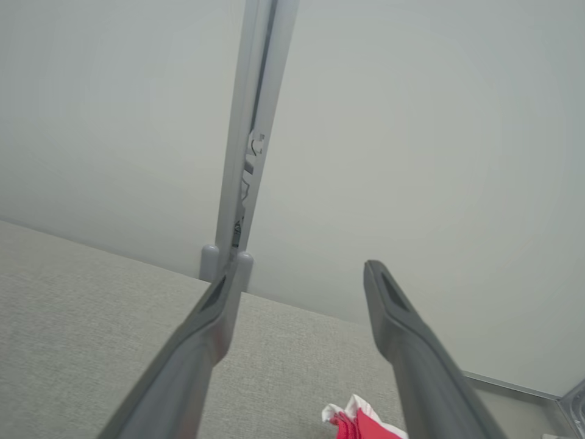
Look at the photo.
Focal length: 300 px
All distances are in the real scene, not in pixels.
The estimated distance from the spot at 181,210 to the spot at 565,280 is 805mm.
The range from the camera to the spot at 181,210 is 636mm.
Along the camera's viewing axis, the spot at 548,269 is 575mm out.
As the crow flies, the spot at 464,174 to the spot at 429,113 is 127mm.
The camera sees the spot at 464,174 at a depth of 533mm.
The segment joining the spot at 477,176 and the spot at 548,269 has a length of 260mm.
